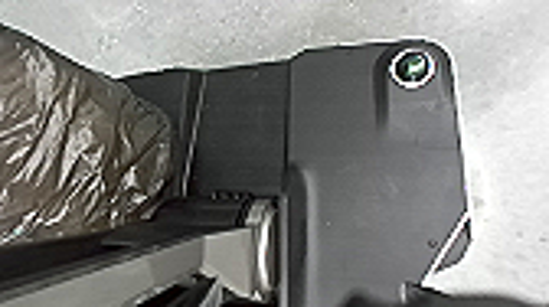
- Distance from the surface at (x=397, y=63) to the surface at (x=485, y=200) (inches)?
- 15.2 in
- Length of the straight line joining the surface at (x=181, y=63) and the surface at (x=498, y=148) (inches)?
- 30.7 in
- If you stretched a string from the surface at (x=269, y=119) straight to the surface at (x=99, y=282), how long would it be (inches)?
- 12.8 in
